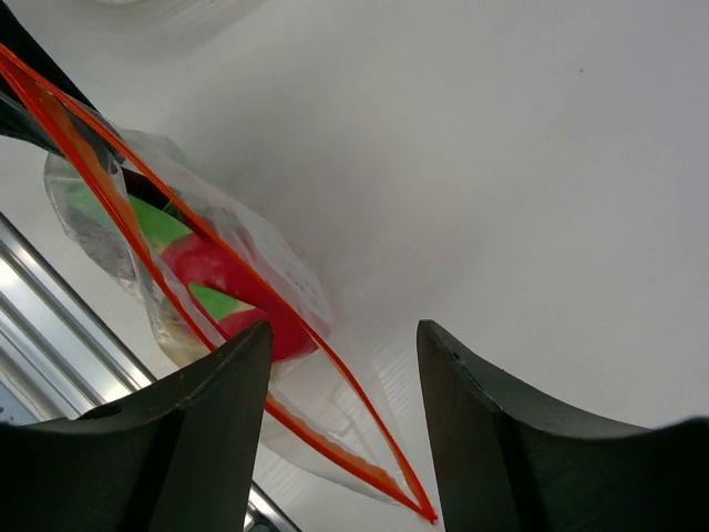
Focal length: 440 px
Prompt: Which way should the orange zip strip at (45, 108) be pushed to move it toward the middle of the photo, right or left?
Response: right

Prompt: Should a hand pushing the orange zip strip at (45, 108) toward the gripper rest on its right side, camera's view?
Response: no

